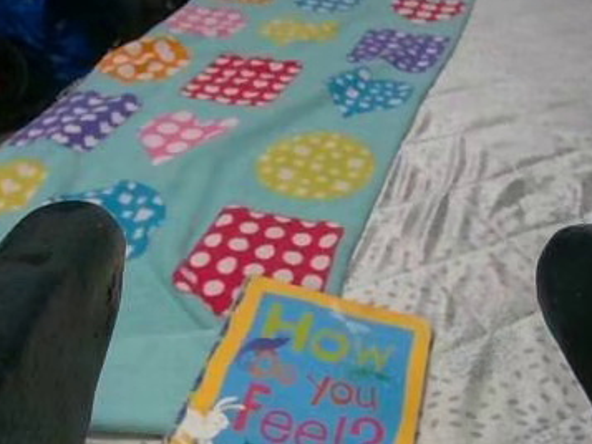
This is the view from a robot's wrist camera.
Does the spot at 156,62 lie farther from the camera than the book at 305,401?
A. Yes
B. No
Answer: A.
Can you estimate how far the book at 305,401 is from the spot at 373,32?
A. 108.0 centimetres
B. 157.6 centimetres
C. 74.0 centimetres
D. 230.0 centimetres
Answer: C.
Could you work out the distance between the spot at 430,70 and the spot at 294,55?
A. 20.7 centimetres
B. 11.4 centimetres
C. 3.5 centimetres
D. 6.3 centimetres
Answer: A.
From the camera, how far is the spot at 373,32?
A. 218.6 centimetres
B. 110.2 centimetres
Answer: B.
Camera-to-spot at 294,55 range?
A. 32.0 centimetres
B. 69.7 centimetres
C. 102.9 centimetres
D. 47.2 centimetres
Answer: C.
